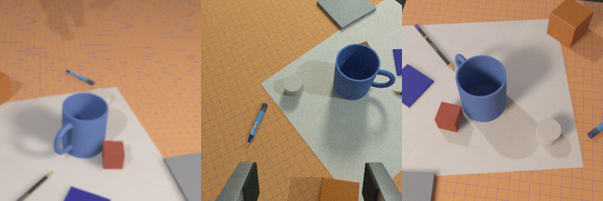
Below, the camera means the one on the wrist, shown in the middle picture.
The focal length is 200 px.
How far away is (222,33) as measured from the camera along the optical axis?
49.5 cm

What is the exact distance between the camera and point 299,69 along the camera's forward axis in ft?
1.429

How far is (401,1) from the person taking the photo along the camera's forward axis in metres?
1.630

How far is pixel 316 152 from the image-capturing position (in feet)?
1.198

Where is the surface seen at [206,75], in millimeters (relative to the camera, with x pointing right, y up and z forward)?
(-211, 57, 454)

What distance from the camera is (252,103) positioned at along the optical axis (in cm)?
41.6

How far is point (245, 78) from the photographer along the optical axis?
1.446 ft

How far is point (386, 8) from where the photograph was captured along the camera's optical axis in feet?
1.566

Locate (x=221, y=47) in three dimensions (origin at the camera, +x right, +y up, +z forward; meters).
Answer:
(-0.188, 0.125, 0.479)

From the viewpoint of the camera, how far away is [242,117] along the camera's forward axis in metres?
0.407

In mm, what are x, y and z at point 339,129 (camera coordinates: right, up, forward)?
(75, -56, 377)

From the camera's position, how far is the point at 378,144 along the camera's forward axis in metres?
0.358
